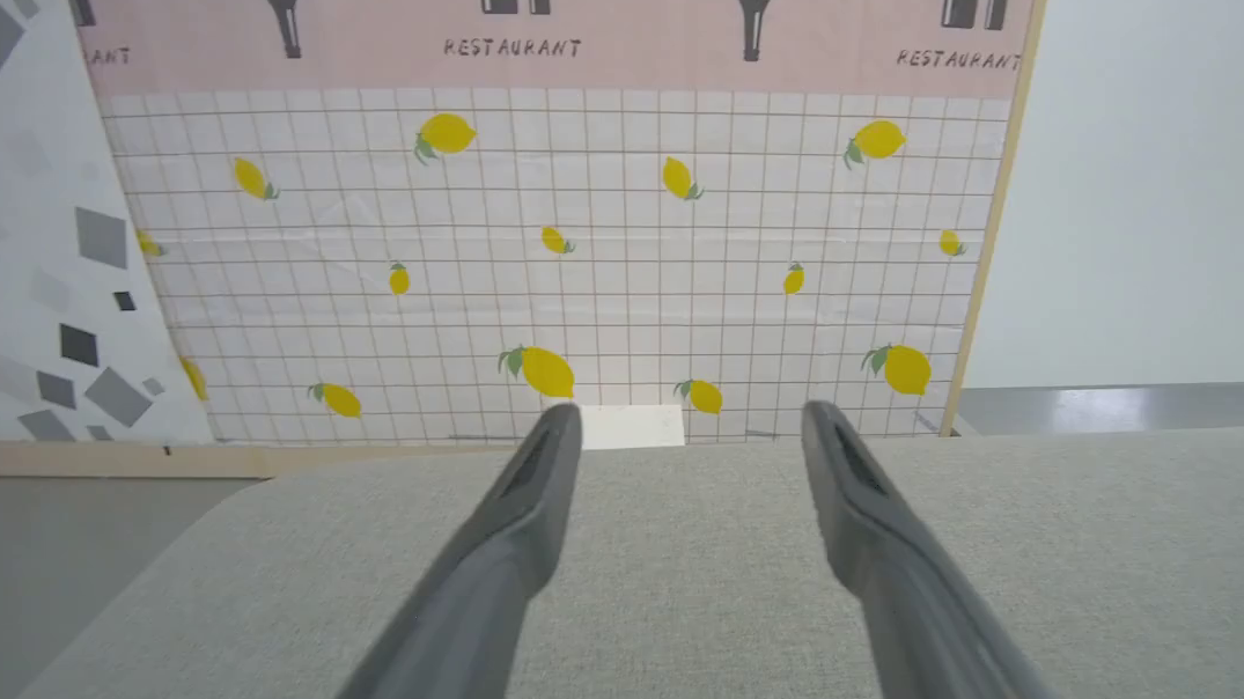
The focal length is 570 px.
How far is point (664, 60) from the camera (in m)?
0.742
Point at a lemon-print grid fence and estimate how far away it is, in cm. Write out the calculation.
Position in the image: (662, 307)
Opposite edges: (152, 268), (976, 262)
Size in pixels = sqrt((976 - 152)^2 + (268 - 262)^2) = 824 px
Physical size: about 123.8 cm
Depth = focal length * physical size / size in pixels = 570 * 123.8 / 824 = 85.6 cm
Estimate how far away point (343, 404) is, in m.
0.938
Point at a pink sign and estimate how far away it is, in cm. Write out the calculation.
Position in the image: (199, 38)
Opposite edges: (82, 41), (1023, 41)
Size in pixels = 1023 - 82 = 941 px
Physical size: about 123.7 cm
Depth = focal length * physical size / size in pixels = 570 * 123.7 / 941 = 74.9 cm
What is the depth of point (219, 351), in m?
0.889
